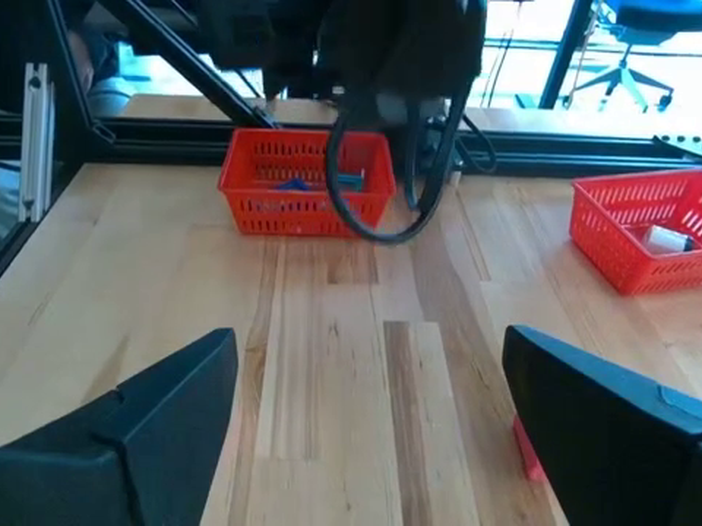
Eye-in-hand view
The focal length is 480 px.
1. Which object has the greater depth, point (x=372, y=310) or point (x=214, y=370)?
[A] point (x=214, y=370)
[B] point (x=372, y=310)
[B] point (x=372, y=310)
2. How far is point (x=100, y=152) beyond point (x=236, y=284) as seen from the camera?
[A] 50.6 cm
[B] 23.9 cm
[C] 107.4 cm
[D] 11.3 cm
[D] 11.3 cm
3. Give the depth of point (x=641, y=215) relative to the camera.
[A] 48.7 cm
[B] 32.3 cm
[A] 48.7 cm
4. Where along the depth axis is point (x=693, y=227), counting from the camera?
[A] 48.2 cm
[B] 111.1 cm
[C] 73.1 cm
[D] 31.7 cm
[A] 48.2 cm
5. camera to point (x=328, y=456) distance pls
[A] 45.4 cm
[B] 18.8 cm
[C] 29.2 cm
[C] 29.2 cm
